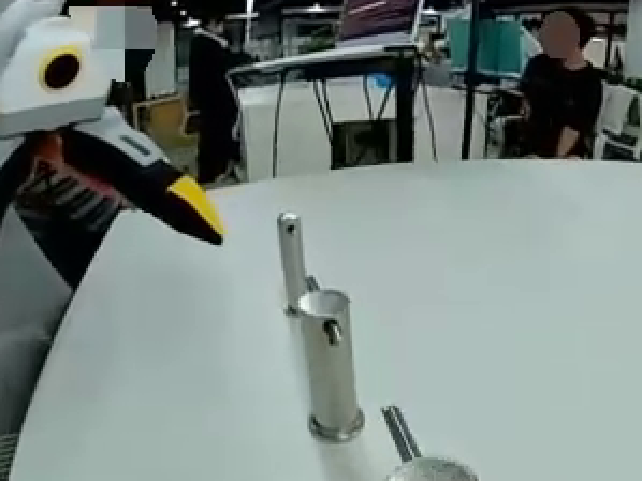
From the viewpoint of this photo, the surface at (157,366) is 25 centimetres away.
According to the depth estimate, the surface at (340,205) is 49 centimetres from the camera.
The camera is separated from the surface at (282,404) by 21 centimetres.
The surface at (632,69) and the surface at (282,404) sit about 606 centimetres from each other.
